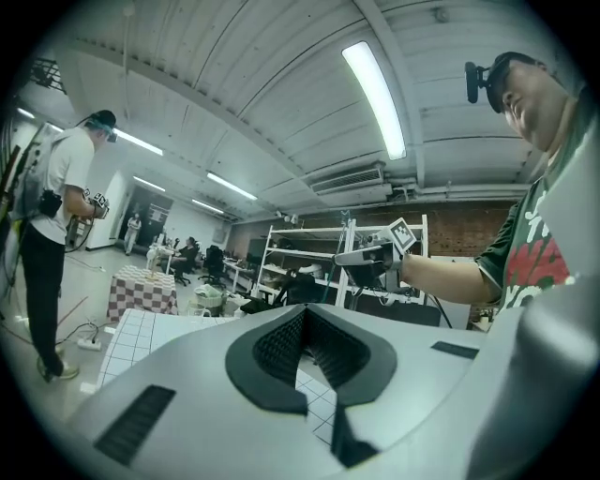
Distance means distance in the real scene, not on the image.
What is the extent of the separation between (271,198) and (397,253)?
400.1 cm

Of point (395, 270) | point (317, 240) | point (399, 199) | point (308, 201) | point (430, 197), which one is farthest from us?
point (308, 201)

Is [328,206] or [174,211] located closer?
[328,206]

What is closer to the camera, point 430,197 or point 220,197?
point 430,197

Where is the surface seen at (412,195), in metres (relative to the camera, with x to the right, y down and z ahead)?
(1.786, -0.694, 1.937)

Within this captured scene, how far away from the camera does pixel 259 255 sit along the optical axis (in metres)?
3.92

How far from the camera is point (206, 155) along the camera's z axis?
2.38 metres

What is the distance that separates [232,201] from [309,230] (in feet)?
11.40

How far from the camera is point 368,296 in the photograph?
2.03 m

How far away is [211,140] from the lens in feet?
6.46

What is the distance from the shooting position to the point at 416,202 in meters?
2.06

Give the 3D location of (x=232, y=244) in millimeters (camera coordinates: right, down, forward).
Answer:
(-2996, 271, 5532)

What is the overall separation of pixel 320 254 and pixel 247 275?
2727 mm

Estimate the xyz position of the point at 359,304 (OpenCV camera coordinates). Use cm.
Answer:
(89.4, 107.2, 207.2)

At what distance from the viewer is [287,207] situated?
4.28 meters

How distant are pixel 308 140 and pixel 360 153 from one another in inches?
30.81

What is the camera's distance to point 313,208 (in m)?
3.61

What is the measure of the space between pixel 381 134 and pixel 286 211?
3.30 metres

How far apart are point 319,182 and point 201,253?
16.309ft

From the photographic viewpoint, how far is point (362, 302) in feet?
6.74

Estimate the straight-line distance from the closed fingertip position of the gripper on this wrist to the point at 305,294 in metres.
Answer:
2.19

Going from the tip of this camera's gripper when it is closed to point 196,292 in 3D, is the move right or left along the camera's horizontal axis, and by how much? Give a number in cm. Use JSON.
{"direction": "left", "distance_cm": 157.9}

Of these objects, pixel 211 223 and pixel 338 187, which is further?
pixel 211 223

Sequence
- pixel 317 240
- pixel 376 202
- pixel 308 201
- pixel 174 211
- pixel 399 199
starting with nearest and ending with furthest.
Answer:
pixel 399 199
pixel 376 202
pixel 317 240
pixel 308 201
pixel 174 211

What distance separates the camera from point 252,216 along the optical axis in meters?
5.32

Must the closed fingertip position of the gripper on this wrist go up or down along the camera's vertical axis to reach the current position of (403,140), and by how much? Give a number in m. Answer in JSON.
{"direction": "up", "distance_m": 1.047}

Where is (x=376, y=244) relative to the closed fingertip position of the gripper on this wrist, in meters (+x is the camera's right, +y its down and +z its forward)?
(0.161, -0.038, 0.199)
